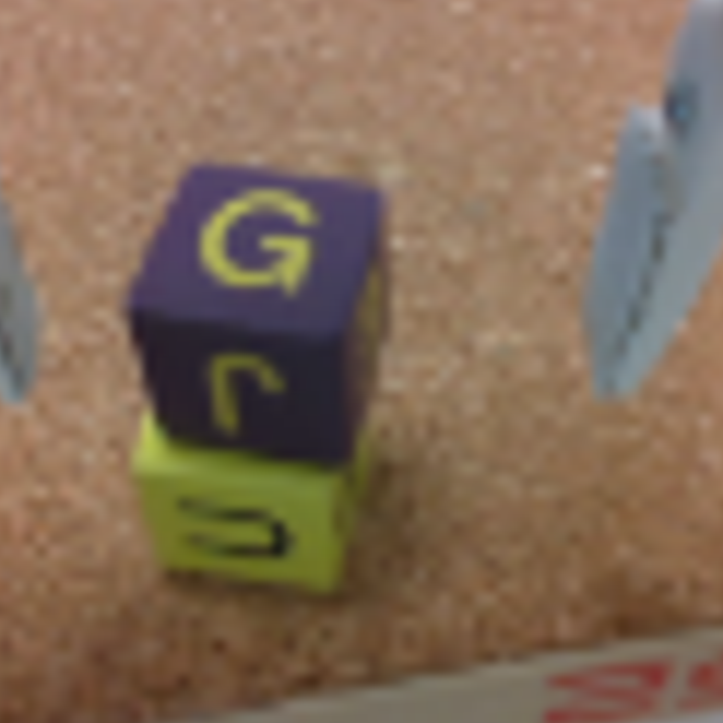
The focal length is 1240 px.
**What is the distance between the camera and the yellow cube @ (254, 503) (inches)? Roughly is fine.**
9 inches.

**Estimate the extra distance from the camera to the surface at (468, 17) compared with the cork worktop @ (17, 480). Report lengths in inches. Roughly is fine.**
3 inches.

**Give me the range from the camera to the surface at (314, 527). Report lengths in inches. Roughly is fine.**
9 inches.

